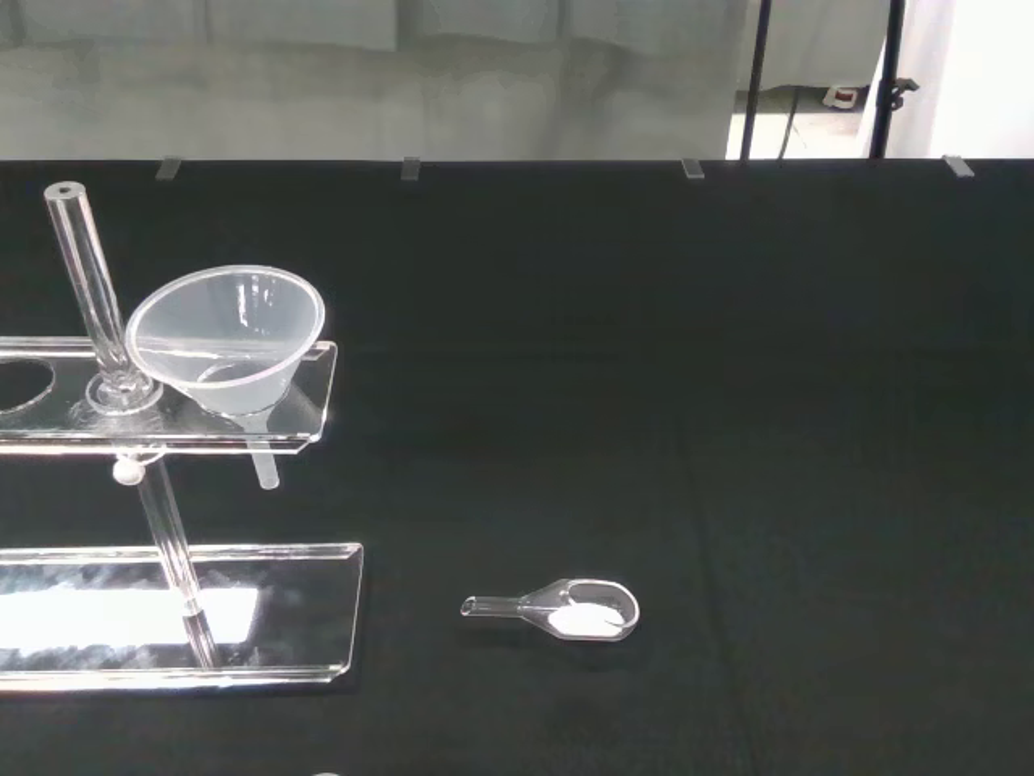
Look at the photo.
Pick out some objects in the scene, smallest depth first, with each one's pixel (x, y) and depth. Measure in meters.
- clear plastic funnel: [233, 340]; 0.501 m
- clear plastic scoop: [595, 610]; 0.593 m
- clear acrylic funnel stand: [172, 613]; 0.595 m

